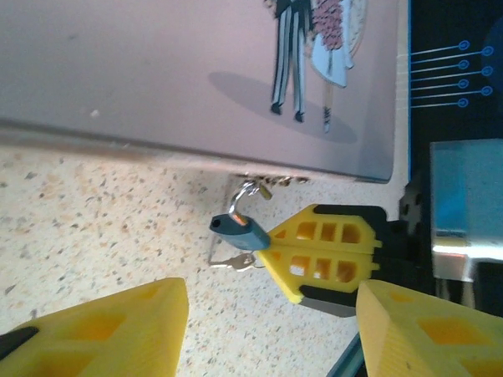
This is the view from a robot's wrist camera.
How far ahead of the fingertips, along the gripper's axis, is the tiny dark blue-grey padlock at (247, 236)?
That'd be 63 millimeters.
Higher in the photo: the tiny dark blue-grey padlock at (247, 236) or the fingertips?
The tiny dark blue-grey padlock at (247, 236) is higher in the photo.
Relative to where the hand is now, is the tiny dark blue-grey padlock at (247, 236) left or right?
That's left.
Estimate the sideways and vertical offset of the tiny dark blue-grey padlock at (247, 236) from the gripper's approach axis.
Go 12 millimeters to the left and 28 millimeters down.
